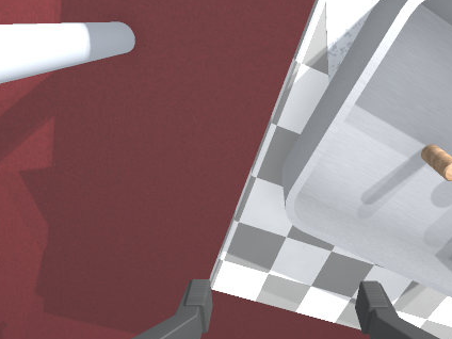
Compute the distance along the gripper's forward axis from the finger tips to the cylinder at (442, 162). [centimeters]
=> 16.4 centimeters.
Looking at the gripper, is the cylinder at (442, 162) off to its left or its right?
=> Right.
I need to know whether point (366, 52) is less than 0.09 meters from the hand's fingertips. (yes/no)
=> No.
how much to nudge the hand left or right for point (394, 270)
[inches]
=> Right: 4.6 inches.
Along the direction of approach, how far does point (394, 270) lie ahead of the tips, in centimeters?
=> 13.5 centimeters.
